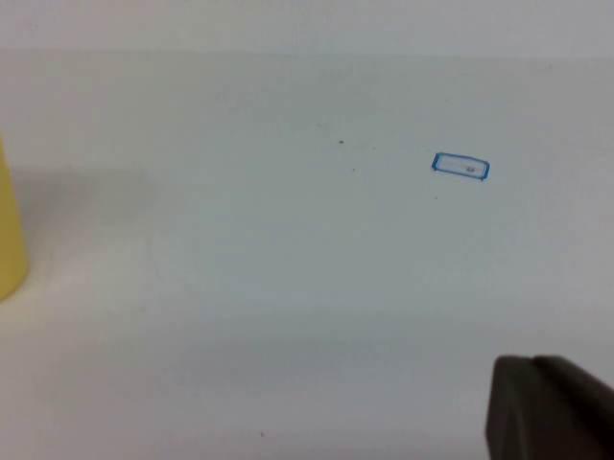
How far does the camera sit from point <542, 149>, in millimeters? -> approx. 413 millimeters
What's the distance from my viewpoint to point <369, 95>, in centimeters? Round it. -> approx. 46 centimeters
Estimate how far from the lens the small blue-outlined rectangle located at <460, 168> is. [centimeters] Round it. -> approx. 39 centimeters
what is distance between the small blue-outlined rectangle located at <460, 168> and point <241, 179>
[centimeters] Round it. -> approx. 15 centimeters
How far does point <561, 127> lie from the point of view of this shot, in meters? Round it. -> approx. 0.43 meters
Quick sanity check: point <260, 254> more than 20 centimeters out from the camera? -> yes
